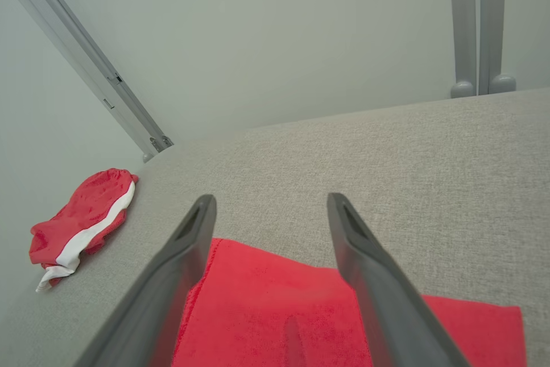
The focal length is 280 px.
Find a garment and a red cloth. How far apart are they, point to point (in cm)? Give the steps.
Garment: pixel (91, 217), depth ≈ 42.8 cm
Red cloth: pixel (273, 332), depth ≈ 18.1 cm
Offset in the image plane ≈ 27.3 cm
Depth offset = 42.8 - 18.1 = 24.7 cm
Straight-line distance = √(offset in the image plane² + depth offset²) = √(27.3² + 24.7²) = 36.8 cm
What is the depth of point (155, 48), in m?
0.822
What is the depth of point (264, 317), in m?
0.190
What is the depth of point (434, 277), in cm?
17.6
